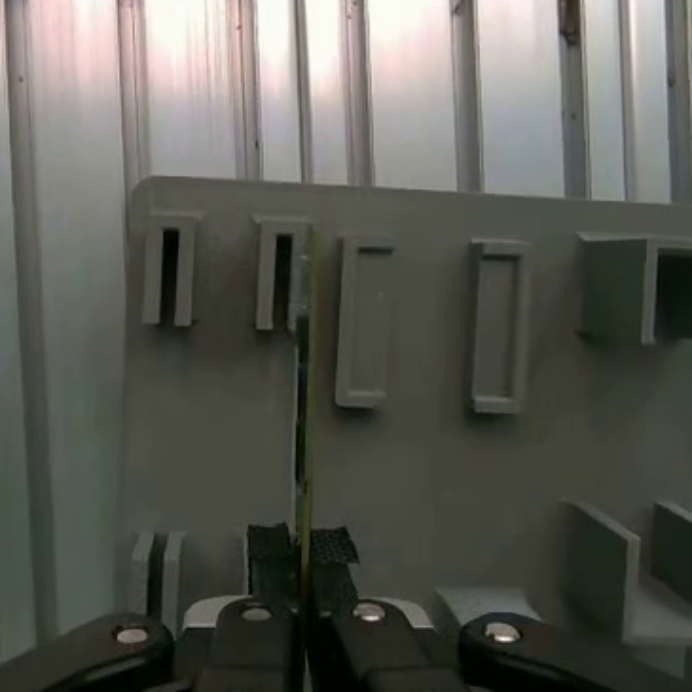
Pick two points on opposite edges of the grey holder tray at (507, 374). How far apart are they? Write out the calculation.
Actual size ≈ 14.3 cm
Edges: (428, 600), (447, 195)
Size in the image = √((447 - 428)² + (600 - 195)²) = 405 px
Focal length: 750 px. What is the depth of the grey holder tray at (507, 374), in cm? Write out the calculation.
Distance from the camera = focal length · actual size / size in the image = 750 · 14.3 / 405 = 26.5 cm
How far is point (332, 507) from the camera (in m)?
0.262
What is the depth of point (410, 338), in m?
0.262
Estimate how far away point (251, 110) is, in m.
0.270
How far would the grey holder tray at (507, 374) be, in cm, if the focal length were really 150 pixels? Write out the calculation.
Distance from the camera = focal length · actual size / size in the image = 150 · 14.3 / 405 = 5.3 cm
